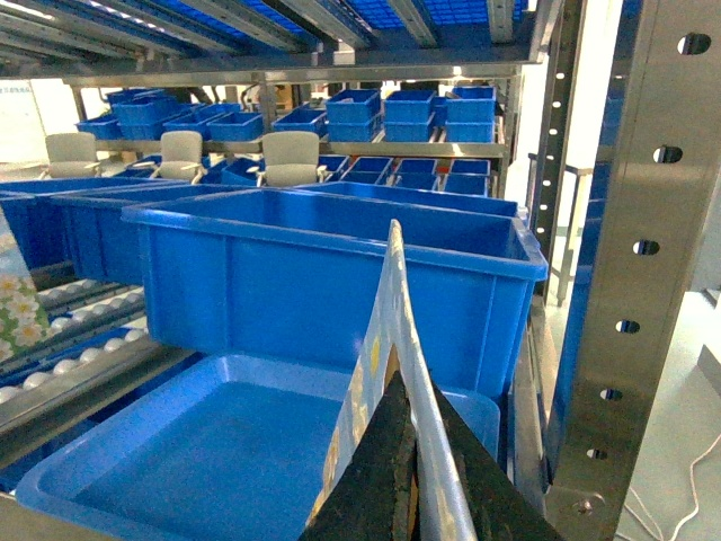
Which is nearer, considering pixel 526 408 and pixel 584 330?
pixel 584 330

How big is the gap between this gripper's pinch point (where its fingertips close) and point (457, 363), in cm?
38.6

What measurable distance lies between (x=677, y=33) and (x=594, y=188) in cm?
8.2

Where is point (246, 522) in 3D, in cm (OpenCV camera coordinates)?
(-9.1, 17.8, 32.9)

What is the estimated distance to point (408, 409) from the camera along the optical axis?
0.081 meters

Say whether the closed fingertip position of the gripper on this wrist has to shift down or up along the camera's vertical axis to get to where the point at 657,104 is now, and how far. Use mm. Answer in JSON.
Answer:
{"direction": "up", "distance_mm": 107}

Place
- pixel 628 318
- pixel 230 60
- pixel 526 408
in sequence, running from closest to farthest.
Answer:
pixel 628 318
pixel 526 408
pixel 230 60

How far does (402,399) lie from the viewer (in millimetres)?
83

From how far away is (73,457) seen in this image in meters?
0.352

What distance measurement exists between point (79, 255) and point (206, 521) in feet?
2.539

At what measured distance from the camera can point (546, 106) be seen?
2.646 feet

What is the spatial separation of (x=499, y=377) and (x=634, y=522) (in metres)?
1.114

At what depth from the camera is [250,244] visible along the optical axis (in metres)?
0.491

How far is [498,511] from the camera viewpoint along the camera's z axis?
0.062 metres

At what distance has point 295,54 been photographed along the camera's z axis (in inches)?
39.82

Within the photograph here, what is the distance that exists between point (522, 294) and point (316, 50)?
818 millimetres

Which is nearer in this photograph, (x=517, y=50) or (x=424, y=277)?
(x=424, y=277)

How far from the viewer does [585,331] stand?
0.895 ft

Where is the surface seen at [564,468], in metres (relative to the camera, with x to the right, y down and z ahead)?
(0.137, 0.132, 0.316)

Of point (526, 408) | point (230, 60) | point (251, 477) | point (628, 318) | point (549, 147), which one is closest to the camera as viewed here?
point (628, 318)

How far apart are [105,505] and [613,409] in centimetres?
36.8

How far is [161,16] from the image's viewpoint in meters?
0.818

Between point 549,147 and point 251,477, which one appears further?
point 549,147

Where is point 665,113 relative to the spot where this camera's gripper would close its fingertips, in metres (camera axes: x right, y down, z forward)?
(0.133, -0.103, 0.116)

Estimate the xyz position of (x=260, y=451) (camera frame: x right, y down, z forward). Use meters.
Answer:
(-0.098, 0.154, 0.404)

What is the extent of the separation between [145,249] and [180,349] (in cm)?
13.6

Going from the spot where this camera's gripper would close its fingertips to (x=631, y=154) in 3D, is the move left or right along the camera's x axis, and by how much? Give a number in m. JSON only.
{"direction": "right", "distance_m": 0.123}
